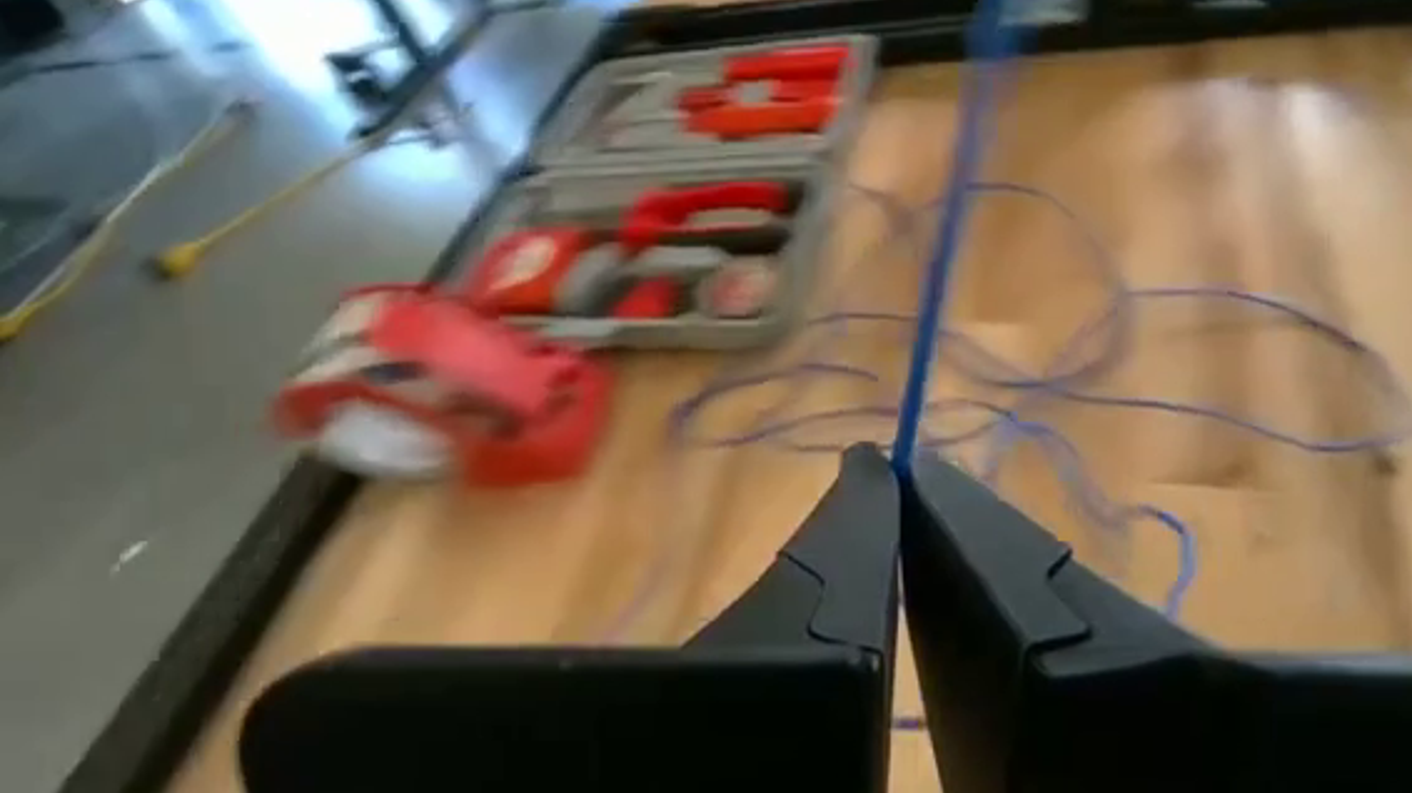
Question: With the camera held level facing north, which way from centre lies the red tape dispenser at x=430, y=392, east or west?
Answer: West.

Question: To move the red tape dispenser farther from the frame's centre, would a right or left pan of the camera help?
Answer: Right.

